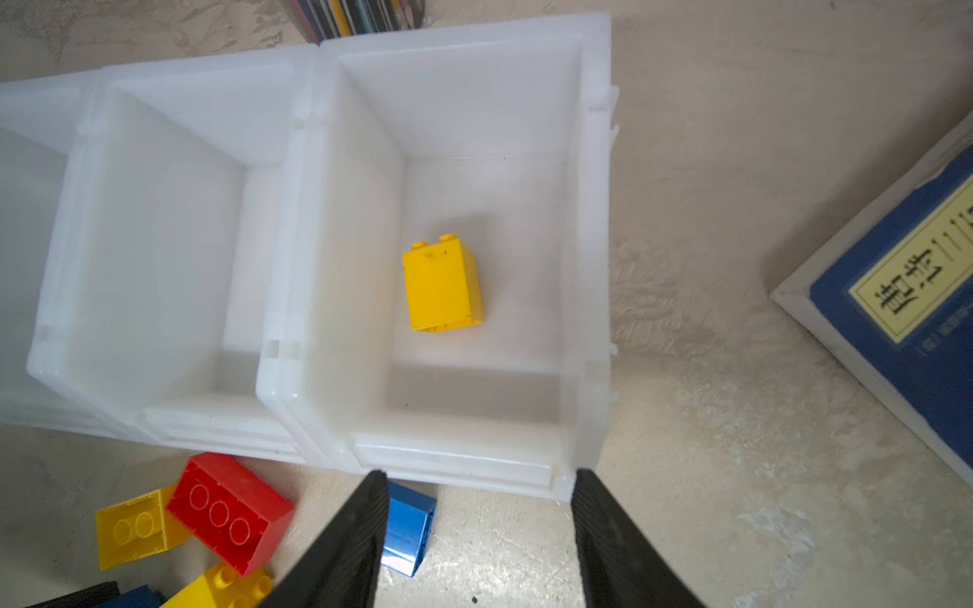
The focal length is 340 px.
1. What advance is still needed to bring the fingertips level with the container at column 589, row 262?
0.049 m
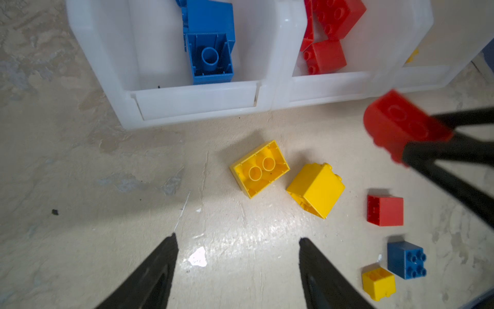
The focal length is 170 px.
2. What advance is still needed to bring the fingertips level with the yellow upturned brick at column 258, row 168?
0.076 m
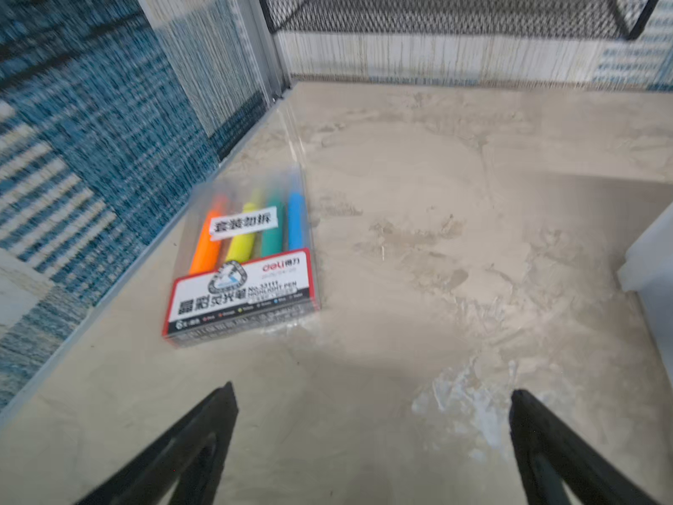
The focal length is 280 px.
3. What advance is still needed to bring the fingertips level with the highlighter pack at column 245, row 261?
0.107 m
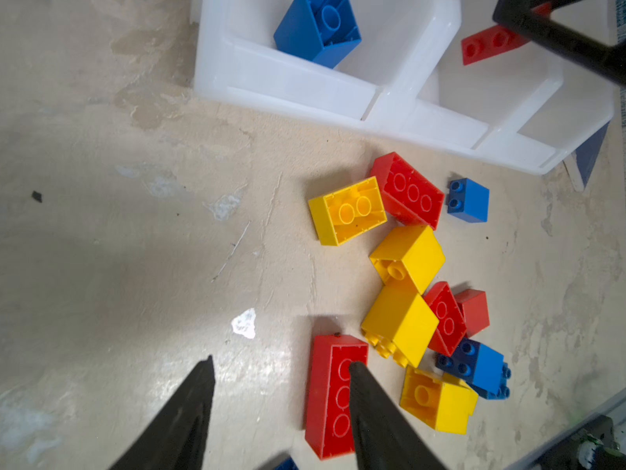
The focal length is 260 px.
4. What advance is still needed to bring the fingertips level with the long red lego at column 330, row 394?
0.042 m
